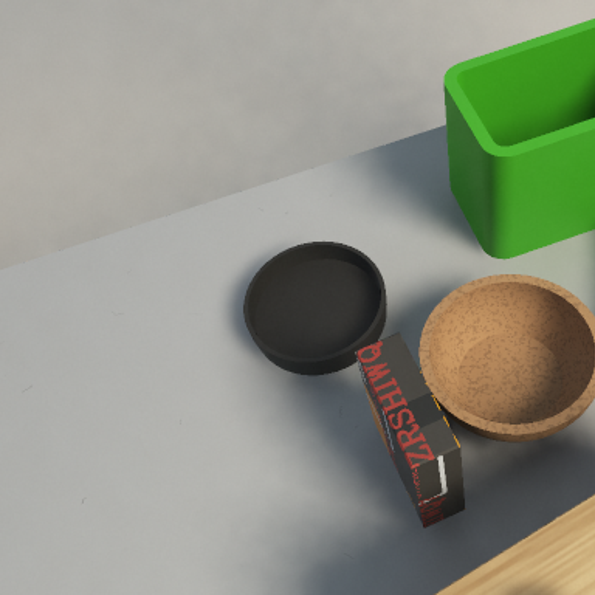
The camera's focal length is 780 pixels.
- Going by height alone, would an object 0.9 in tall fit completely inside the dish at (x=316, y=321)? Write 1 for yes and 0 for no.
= 0
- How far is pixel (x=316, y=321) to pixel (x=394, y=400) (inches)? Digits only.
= 4.5
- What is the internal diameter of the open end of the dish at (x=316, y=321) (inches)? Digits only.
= 2.7
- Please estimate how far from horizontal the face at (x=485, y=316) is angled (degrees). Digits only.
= 57
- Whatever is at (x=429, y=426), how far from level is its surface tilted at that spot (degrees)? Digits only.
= 0
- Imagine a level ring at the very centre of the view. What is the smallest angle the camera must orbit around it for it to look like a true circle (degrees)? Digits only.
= 36
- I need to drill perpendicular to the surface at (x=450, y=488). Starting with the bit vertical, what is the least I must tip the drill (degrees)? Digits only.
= 90
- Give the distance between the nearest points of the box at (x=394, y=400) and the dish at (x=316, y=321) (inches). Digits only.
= 1.3
